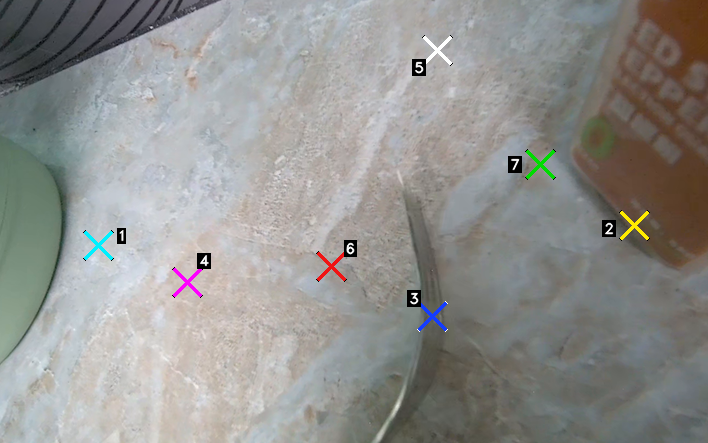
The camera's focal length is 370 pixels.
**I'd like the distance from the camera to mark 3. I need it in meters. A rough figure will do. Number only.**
0.11

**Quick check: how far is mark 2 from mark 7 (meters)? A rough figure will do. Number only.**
0.03

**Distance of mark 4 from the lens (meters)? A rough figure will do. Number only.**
0.14

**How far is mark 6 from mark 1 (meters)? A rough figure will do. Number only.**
0.12

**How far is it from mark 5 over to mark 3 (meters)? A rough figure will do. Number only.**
0.08

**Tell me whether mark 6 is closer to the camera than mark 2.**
no

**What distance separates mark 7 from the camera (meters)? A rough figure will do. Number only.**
0.11

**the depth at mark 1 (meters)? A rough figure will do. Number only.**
0.16

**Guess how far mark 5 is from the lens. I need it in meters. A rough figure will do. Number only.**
0.13

